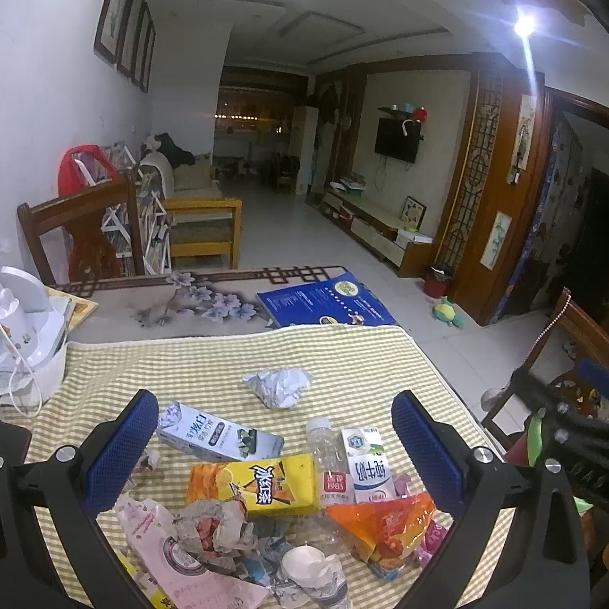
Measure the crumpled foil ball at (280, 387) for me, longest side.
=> 8.0 cm
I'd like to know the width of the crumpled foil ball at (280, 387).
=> 5.5 cm
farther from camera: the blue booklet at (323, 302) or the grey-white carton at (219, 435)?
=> The blue booklet
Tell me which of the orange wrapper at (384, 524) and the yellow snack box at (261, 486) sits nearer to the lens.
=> The orange wrapper
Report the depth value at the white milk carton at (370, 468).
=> 29.0 cm
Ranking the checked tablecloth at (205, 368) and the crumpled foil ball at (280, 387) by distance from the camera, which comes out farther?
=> The checked tablecloth
